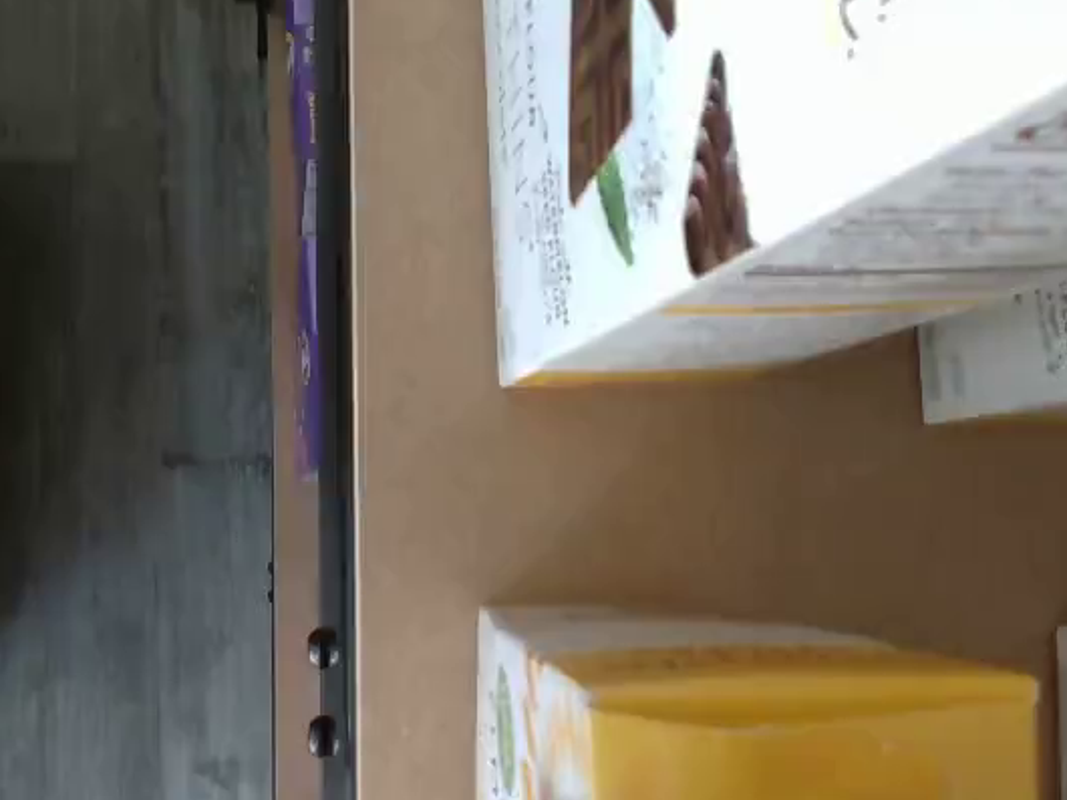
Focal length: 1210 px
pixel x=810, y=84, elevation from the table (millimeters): 145
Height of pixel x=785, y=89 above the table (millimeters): 141
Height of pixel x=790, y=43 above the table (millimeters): 143
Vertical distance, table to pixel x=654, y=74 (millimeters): 108
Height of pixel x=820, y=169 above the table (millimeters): 145
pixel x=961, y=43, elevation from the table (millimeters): 167
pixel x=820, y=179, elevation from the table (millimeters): 144
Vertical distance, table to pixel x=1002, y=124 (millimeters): 168
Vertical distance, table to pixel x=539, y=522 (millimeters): 0
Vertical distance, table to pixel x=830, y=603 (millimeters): 0
